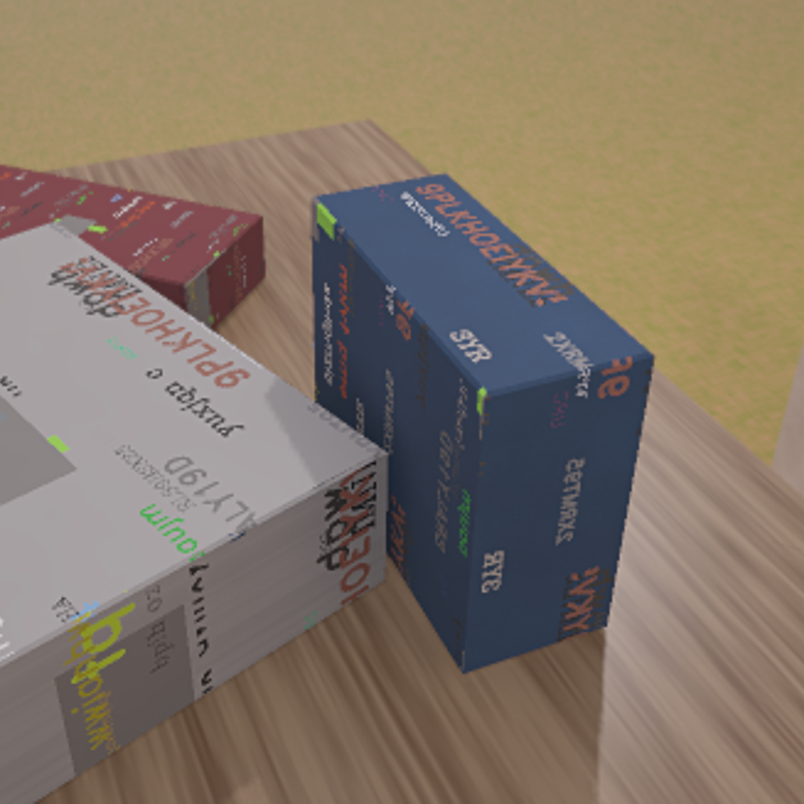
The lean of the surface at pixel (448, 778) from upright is 90 deg.
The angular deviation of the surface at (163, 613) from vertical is 0 deg.
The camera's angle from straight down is 54 deg.
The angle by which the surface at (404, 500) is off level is 90 deg.
